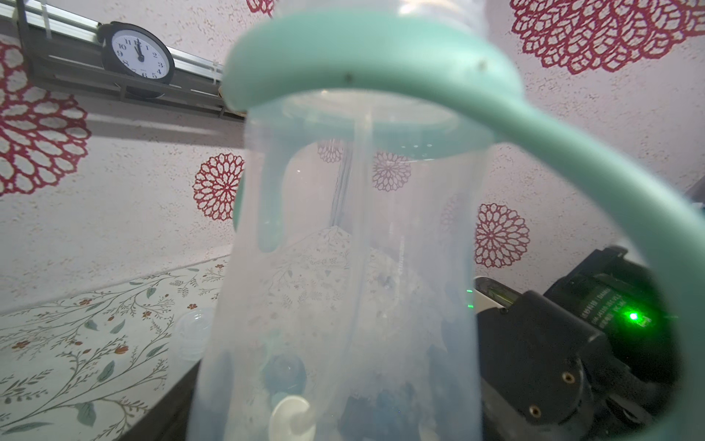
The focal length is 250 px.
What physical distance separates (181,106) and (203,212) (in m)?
0.251

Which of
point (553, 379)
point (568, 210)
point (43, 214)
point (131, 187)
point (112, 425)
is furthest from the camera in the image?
point (568, 210)

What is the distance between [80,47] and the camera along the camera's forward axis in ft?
1.135

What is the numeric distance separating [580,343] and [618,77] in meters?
0.696

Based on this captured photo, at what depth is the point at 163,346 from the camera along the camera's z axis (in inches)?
15.13

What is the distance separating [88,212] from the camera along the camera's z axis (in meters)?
0.455

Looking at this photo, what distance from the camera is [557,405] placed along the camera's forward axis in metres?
0.115

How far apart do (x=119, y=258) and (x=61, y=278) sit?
0.085m

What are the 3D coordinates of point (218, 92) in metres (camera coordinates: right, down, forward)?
(-0.233, -0.234, 0.494)

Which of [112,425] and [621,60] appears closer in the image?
[112,425]

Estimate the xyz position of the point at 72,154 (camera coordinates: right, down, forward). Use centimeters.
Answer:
(-44.8, -10.1, 41.9)

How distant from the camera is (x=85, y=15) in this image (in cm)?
38.7

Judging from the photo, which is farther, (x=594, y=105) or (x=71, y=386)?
(x=594, y=105)

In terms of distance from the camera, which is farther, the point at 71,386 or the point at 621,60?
the point at 621,60

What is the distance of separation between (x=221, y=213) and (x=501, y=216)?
761 millimetres

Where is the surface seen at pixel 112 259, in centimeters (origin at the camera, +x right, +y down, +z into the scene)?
(-45.2, 7.9, 50.0)

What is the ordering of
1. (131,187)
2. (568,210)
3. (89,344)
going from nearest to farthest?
(89,344), (131,187), (568,210)

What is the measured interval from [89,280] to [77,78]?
349mm

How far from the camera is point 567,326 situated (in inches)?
5.01

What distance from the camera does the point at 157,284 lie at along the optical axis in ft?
1.651

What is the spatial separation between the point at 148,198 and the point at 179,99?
0.213 m

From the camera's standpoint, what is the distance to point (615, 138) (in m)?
0.525

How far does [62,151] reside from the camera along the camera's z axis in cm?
41.0
